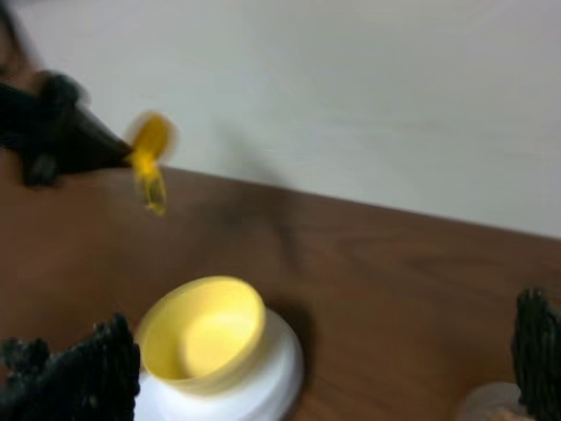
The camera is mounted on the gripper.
Input: When listing objects in order starting from the image's left edge, does the yellow round plastic scoop at pixel (x=154, y=133) come after or before the gripper?
Output: Before
Input: To get the yellow round plastic scoop at pixel (x=154, y=133) more centred, should the arm rotate the camera a bit left?
Output: Yes
